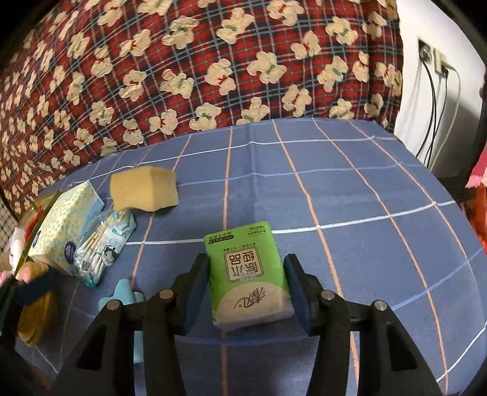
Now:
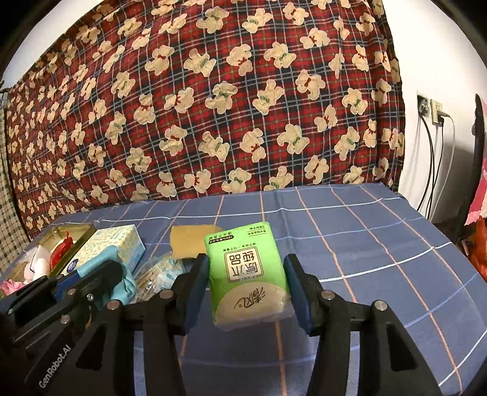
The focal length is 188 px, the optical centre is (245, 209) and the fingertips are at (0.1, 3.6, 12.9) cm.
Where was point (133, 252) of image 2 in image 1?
[89, 210]
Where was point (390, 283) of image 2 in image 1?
[381, 242]
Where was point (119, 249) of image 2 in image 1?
[72, 210]
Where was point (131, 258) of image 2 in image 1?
[87, 218]
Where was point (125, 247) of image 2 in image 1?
[79, 207]
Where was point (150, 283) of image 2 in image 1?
[95, 243]
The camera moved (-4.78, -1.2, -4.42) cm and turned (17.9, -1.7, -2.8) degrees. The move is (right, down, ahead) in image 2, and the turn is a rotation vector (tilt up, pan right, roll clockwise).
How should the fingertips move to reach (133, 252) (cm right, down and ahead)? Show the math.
Match in image 1: (89, 210)
Lens distortion: too large to triangulate
Estimated depth ≈ 24.0 cm
Right of the camera ≈ -16.8 cm
Down from the camera ≈ 6.4 cm
From the fingertips = (right, down, depth) - fingertips = (-16.8, 6.4, 24.0) - (0.1, 3.6, 12.9) = (-16.9, 2.8, 11.1) cm
Between the fingers? no
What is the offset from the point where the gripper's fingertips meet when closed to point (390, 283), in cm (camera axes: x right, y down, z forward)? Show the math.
Match in image 1: (381, 242)
Lens distortion: too large to triangulate
Estimated depth ≈ 16.5 cm
Right of the camera ≈ 17.8 cm
Down from the camera ≈ 9.0 cm
From the fingertips = (right, down, depth) - fingertips = (17.8, 9.0, 16.5) - (0.1, 3.6, 12.9) = (17.7, 5.4, 3.6) cm
Between the fingers? no
